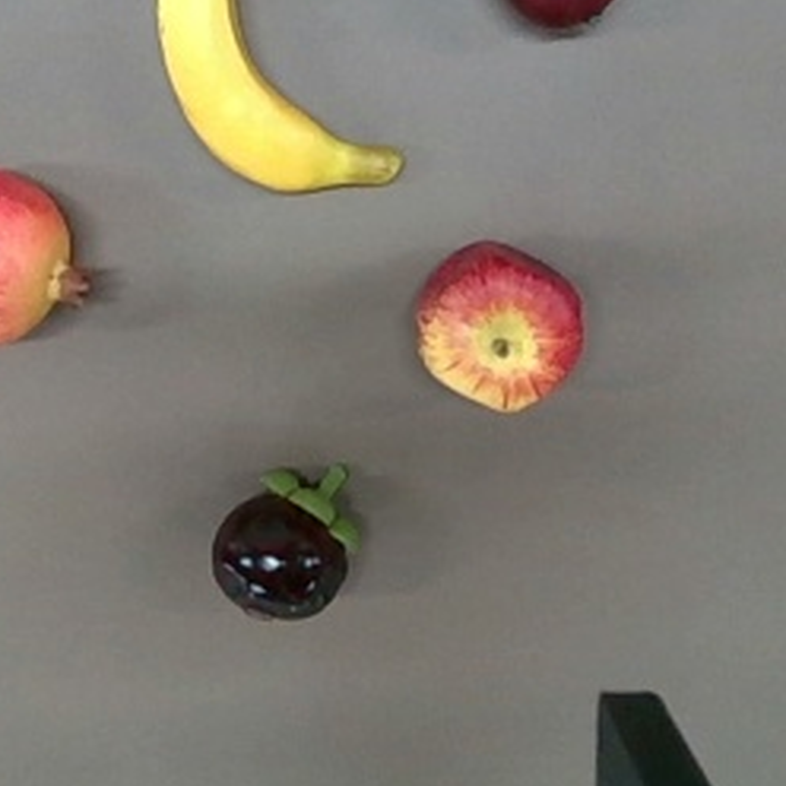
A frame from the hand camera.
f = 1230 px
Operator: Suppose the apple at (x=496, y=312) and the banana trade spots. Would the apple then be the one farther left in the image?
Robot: Yes
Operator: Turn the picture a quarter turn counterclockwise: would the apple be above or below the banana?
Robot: Above
